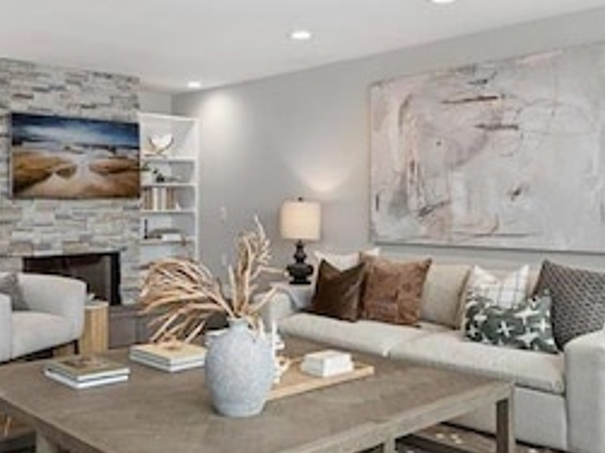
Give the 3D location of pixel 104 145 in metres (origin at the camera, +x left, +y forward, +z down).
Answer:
(1.77, 5.98, -0.72)

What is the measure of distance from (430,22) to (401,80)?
688 mm

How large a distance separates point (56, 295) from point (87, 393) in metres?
2.00

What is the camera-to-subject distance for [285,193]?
6.20m

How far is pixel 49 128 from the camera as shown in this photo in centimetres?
559

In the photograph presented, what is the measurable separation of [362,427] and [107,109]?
4.47 metres

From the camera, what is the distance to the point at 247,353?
2418 millimetres

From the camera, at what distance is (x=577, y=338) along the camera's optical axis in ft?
11.6

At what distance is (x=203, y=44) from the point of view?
5.06m

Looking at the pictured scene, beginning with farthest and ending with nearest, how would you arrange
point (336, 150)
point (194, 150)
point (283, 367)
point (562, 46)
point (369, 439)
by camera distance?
1. point (194, 150)
2. point (336, 150)
3. point (562, 46)
4. point (283, 367)
5. point (369, 439)

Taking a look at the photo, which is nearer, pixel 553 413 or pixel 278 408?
pixel 278 408

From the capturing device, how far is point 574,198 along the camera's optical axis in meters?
4.35

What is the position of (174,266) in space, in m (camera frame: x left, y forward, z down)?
(0.49, 2.58, 0.15)

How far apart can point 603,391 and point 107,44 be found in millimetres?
3882

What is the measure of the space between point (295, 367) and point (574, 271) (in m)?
1.76

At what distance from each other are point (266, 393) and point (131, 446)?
21.6 inches

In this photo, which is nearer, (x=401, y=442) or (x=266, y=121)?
(x=401, y=442)

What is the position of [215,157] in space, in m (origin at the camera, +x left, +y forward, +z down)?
(0.89, 6.89, -0.69)

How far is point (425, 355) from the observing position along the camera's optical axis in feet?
12.4

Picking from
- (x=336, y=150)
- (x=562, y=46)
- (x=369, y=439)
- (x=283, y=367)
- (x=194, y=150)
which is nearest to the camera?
(x=369, y=439)

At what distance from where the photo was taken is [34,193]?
5.52m

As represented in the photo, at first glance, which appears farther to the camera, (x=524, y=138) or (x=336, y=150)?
(x=336, y=150)

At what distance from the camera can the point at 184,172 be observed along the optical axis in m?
7.15
